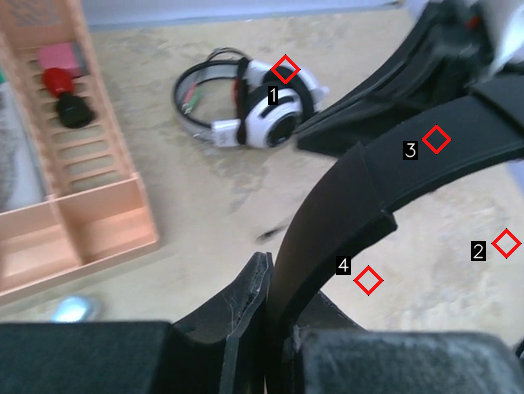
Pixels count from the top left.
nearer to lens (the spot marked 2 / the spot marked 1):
The spot marked 1.
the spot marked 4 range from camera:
51.4 centimetres.
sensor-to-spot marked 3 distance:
6.1 centimetres.
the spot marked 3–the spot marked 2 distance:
69.8 centimetres.
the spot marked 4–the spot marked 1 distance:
33.2 centimetres.
